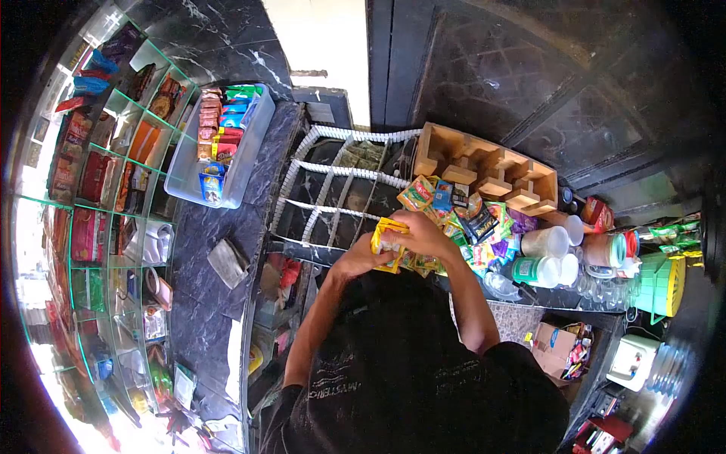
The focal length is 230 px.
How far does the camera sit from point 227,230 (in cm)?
52.0

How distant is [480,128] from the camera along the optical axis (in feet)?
2.02

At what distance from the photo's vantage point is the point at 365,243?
476mm

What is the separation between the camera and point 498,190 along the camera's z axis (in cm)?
56.8

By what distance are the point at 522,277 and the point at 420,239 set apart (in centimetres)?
43.6

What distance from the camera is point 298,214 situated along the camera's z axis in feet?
2.27

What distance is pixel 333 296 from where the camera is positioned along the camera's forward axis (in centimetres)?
44.6

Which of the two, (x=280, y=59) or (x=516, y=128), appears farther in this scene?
(x=516, y=128)

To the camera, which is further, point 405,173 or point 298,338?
point 405,173

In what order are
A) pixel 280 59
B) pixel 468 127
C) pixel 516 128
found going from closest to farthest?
pixel 280 59 < pixel 516 128 < pixel 468 127

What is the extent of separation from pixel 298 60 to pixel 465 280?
594mm

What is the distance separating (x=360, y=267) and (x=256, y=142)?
0.39 meters

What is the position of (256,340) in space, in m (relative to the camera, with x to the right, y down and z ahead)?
(-0.546, 0.576, 0.965)

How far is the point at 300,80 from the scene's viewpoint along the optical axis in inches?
18.51

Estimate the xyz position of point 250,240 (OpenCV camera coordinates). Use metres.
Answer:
(-0.276, 0.036, 0.511)

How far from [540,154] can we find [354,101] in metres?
0.59

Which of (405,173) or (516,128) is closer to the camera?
(516,128)

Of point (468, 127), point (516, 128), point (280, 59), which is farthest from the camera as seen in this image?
point (468, 127)

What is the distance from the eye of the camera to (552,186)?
0.55 metres

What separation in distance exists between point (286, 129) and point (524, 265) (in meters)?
0.80

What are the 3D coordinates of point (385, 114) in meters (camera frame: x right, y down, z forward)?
(0.055, -0.310, 0.597)

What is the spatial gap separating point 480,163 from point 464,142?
166 mm

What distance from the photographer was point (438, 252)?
0.42 meters
